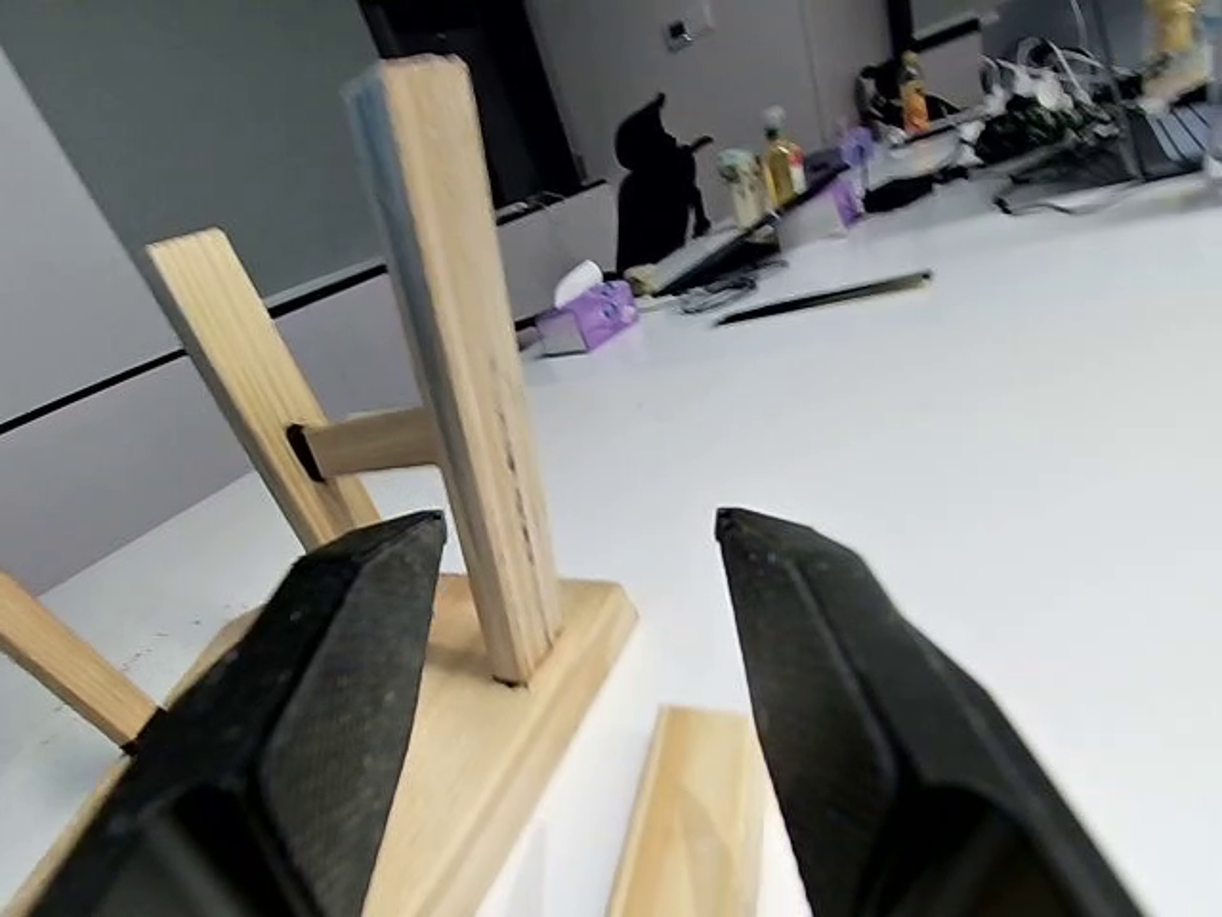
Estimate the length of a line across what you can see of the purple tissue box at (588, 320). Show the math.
Actual size: about 13.8 cm
Opposite edges: (545, 344), (632, 297)
Size in pixels = sqrt((632 - 545)^2 + (344 - 297)^2) = 99 px
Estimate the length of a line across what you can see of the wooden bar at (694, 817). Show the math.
Actual size: about 3.8 cm
Opposite edges: (633, 811), (761, 824)
Size in pixels = sqrt((761 - 633)^2 + (824 - 811)^2) = 129 px
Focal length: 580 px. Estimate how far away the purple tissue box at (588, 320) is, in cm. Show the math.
Distance from the camera = focal length * actual size / size in pixels = 580 * 13.8 / 99 = 80.8 cm
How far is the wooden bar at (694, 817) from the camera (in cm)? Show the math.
Distance from the camera = focal length * actual size / size in pixels = 580 * 3.8 / 129 = 17.1 cm
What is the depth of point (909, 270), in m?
0.587
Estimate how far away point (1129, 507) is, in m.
0.230
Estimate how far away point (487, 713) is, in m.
0.232
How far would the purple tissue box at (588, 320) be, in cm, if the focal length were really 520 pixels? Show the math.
Distance from the camera = focal length * actual size / size in pixels = 520 * 13.8 / 99 = 72.5 cm
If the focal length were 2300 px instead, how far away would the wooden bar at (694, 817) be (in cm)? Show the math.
Distance from the camera = focal length * actual size / size in pixels = 2300 * 3.8 / 129 = 67.8 cm
